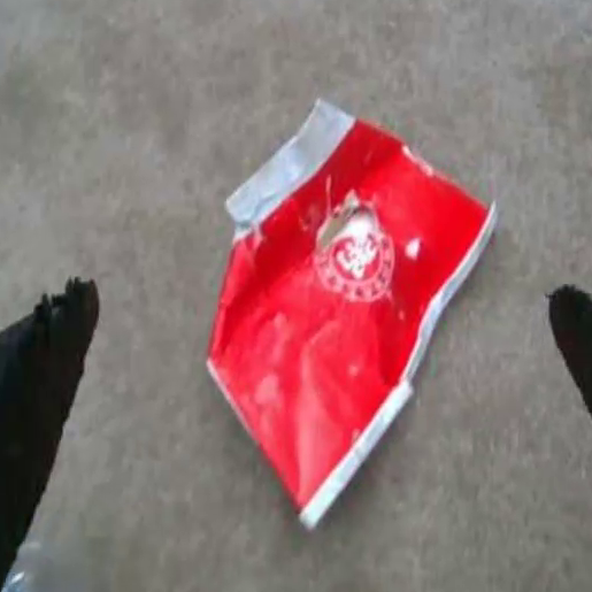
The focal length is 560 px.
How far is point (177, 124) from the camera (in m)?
0.390
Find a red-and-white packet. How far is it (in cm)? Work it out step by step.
Position in the image: (360, 240)
Endpoints: (237, 414), (418, 156)
Size in pixels = √((418 − 237)² + (414 − 156)²) = 315 px
Physical size ≈ 14.5 cm
Depth = focal length × physical size / size in pixels = 560 × 14.5 / 315 = 25.8 cm
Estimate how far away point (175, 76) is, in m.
0.418
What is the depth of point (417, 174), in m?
0.296
